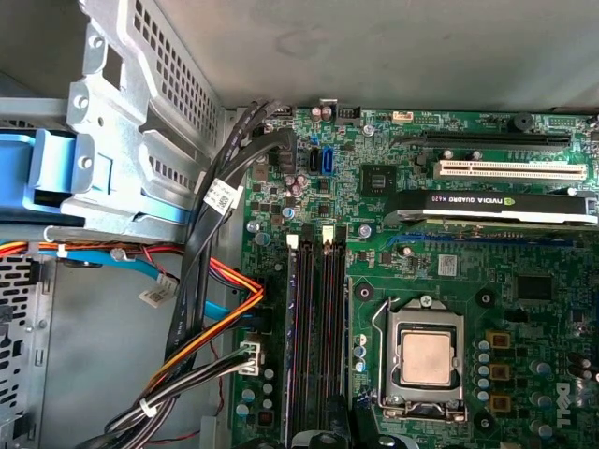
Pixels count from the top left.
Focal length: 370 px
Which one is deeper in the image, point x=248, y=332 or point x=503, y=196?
point x=248, y=332
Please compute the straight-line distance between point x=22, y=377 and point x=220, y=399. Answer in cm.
12.9
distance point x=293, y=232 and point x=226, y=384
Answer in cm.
10.2
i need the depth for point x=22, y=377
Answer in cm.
23.6
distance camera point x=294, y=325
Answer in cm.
21.7
